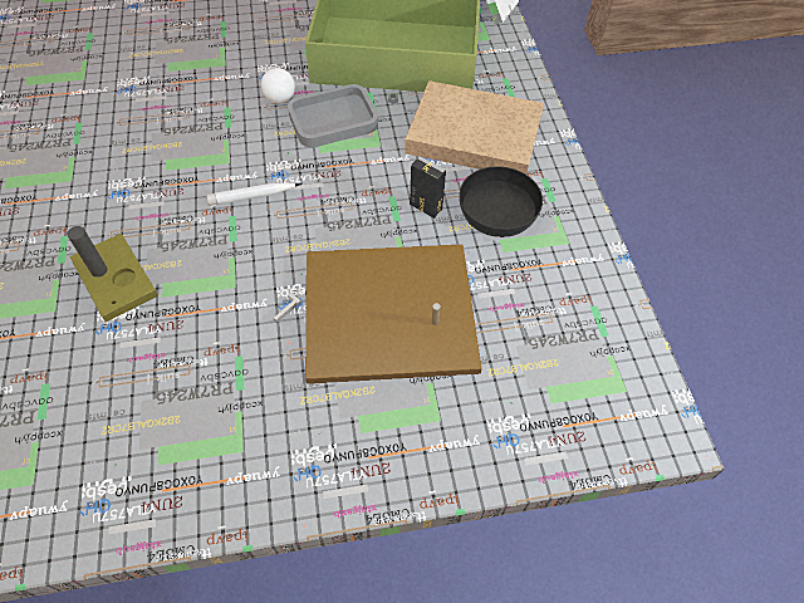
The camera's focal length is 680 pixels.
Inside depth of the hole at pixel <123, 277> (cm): 0.6
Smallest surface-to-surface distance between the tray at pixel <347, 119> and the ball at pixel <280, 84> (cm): 0.5
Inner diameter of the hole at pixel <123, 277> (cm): 2.4
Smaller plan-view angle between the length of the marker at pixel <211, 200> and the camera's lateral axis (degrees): 14
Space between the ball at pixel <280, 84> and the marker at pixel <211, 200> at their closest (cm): 13.5
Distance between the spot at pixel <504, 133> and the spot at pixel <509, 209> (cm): 10.2
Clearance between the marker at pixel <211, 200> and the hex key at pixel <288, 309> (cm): 14.1
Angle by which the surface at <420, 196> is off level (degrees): 90
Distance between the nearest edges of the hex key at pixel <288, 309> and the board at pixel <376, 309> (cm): 0.5
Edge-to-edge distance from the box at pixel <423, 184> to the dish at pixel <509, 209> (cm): 1.8
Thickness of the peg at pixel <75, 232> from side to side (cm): 1.7
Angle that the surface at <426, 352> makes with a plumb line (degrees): 90
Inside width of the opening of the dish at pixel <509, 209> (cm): 9.2
